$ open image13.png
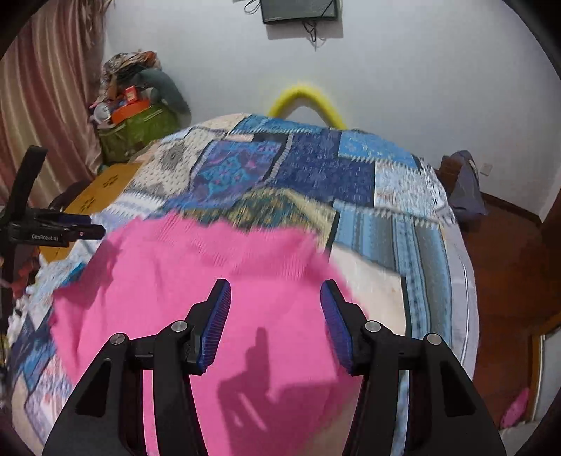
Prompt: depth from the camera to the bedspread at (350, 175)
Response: 40.2 cm.

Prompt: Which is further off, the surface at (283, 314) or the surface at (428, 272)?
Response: The surface at (428, 272).

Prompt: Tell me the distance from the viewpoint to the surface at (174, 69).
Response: 109.2 cm.

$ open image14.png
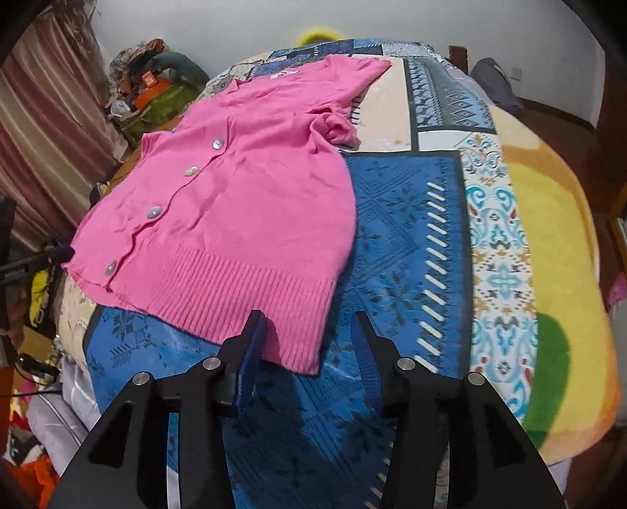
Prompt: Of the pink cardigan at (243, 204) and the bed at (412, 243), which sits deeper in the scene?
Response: The pink cardigan.

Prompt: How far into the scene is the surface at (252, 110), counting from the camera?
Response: 26.4 cm.

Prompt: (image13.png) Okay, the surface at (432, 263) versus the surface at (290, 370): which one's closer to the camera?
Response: The surface at (290, 370).

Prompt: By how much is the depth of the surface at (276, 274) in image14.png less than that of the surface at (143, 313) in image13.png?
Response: 4.8 cm.

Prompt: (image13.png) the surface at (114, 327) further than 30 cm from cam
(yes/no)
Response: No.

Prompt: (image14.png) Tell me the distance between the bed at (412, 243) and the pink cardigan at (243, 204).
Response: 12.0 cm.

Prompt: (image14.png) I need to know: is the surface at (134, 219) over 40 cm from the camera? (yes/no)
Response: No.

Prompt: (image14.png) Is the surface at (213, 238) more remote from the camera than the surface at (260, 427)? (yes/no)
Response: Yes.

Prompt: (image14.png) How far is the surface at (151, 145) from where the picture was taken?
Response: 28.9 cm.

